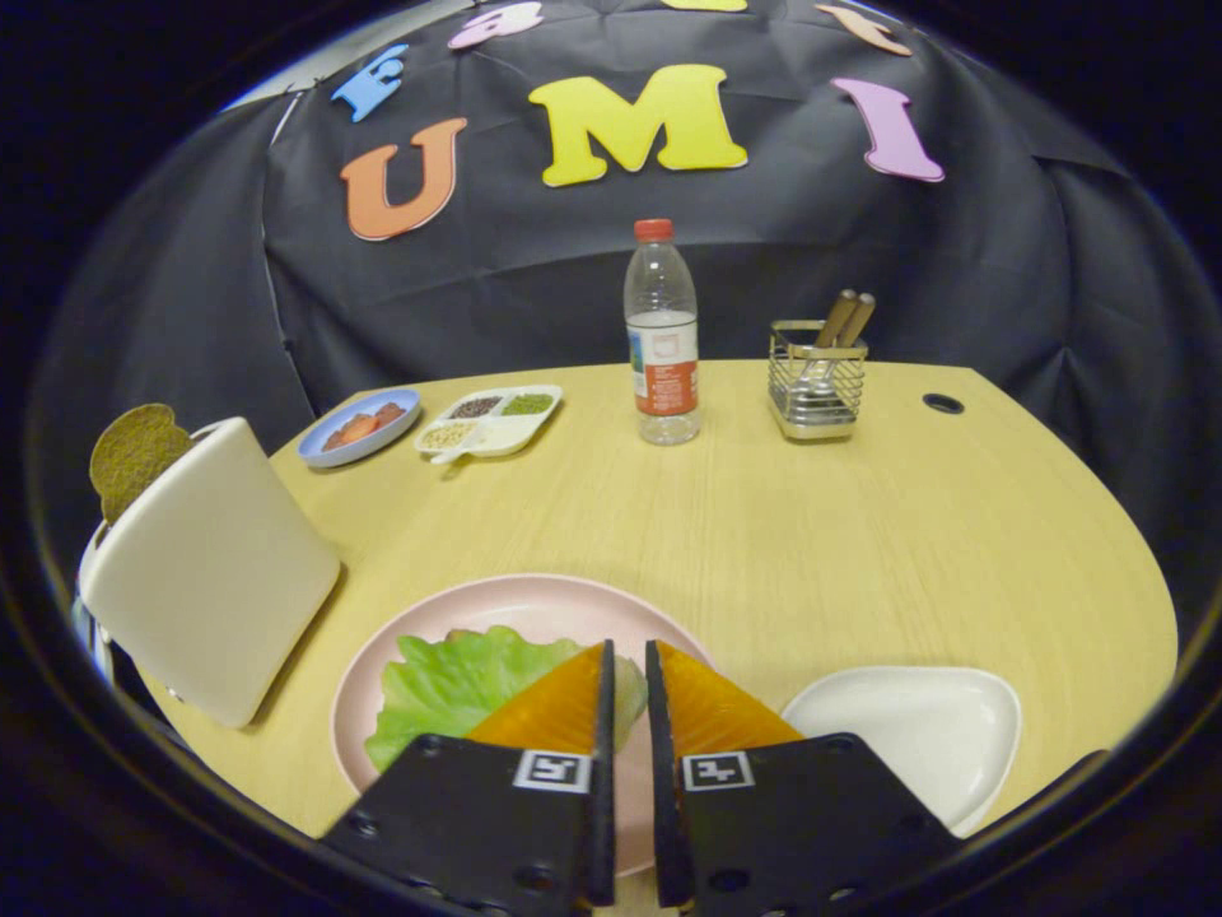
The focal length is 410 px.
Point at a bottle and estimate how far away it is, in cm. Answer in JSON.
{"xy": [660, 291], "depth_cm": 30.7}
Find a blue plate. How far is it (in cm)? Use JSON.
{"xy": [399, 396], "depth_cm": 55.5}
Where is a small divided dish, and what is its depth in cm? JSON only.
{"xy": [472, 428], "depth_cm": 44.4}
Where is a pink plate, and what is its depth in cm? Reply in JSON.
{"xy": [551, 606], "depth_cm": 22.1}
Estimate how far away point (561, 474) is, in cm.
37.1
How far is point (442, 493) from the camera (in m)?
0.36
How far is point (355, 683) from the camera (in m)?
0.15
